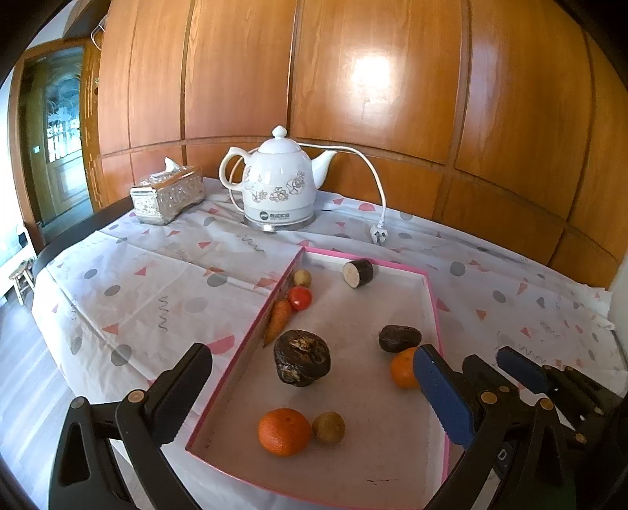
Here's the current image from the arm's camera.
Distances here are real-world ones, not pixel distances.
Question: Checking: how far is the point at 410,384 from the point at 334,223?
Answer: 36.6 centimetres

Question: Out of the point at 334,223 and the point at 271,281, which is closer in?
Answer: the point at 271,281

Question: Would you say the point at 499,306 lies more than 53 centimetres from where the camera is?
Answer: no

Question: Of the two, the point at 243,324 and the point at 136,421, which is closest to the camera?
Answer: the point at 136,421

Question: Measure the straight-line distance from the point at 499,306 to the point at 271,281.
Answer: 37.8 centimetres

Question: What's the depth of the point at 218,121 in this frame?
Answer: 53.9 centimetres

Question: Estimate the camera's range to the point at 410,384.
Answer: 18.3 centimetres

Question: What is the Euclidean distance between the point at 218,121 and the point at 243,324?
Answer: 58.5 centimetres

